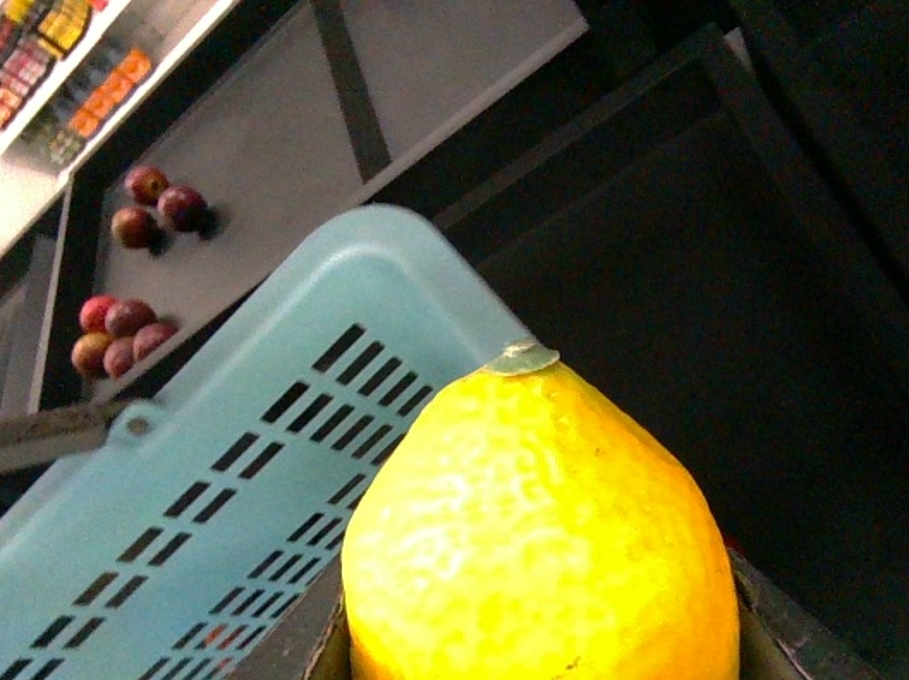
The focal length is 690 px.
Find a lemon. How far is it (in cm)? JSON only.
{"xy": [542, 608], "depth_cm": 7.0}
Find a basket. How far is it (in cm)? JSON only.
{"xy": [110, 601], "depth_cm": 29.5}
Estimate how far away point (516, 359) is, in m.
0.082
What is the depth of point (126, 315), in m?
1.085
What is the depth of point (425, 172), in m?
0.775
